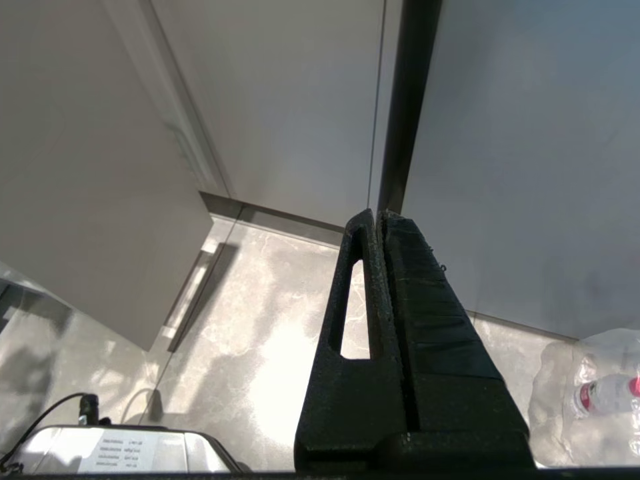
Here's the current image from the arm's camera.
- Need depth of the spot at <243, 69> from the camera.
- ~59.5 centimetres
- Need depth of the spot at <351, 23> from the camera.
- ~48.9 centimetres
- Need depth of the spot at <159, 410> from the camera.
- ~87.2 centimetres
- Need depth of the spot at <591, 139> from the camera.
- ~43.0 centimetres
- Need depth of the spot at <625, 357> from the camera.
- ~70.7 centimetres
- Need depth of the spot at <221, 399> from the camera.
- ~86.2 centimetres
